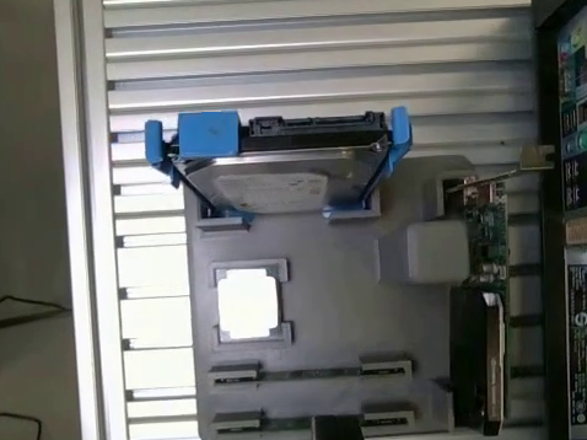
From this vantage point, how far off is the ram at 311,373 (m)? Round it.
0.36 metres
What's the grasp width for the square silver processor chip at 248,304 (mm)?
43 millimetres
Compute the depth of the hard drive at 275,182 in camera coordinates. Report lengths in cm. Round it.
26 centimetres
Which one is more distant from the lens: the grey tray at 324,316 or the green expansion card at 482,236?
The grey tray
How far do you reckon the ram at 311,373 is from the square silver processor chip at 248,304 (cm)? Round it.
7 centimetres
